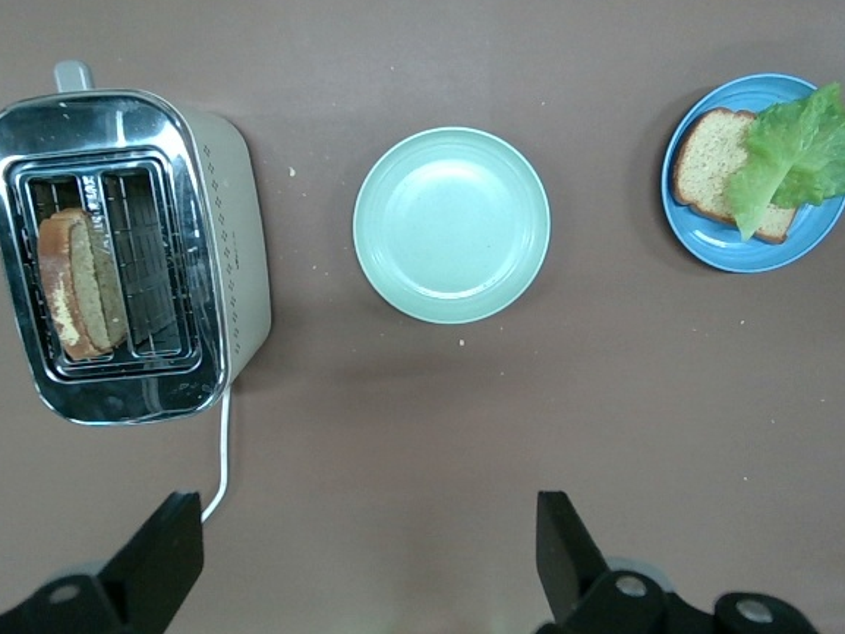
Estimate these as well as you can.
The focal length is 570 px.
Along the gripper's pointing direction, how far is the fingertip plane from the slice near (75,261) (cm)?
About 21.9 centimetres.
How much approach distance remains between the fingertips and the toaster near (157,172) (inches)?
9.7 inches more.
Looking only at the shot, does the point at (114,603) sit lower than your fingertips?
Yes.
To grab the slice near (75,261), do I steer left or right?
That's left.
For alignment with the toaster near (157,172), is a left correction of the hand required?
Yes.
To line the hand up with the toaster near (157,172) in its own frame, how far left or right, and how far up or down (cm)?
Move 16.7 centimetres to the left and 12.4 centimetres up.
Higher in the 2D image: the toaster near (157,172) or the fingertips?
In the 2D image, the toaster near (157,172) appears higher than the fingertips.
